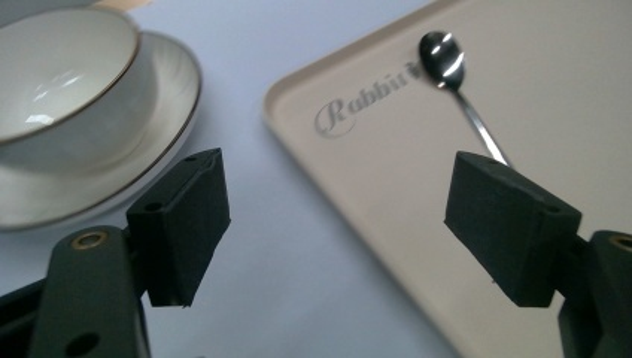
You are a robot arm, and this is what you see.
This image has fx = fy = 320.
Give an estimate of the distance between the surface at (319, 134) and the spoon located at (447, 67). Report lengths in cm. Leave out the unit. 11.1
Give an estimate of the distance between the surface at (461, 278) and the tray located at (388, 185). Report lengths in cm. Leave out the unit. 6.6
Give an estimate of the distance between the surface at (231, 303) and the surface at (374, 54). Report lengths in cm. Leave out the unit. 22.0
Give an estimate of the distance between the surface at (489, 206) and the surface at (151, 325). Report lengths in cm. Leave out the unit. 17.2
